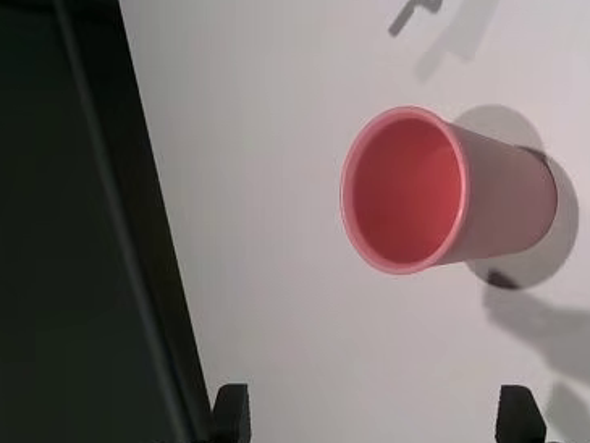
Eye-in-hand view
- Estimate the camera's range to pixel (133, 427). Give it in inches.
- about 37.2 inches
- From the camera, how far is pixel (550, 337) (inches)?
- about 11.2 inches
- Compare the depth of pixel (377, 217) and pixel (382, 71); which is closer to the camera?
- pixel (377, 217)
- With pixel (531, 21) as zero, what's the depth of pixel (270, 107) (inches)?
- about 6.4 inches
- Depth of pixel (84, 133) from the viewer (inches)?
- about 49.6 inches
- What is the distance between pixel (382, 71) and pixel (133, 427), measured point to point (inches)?
- about 29.5 inches
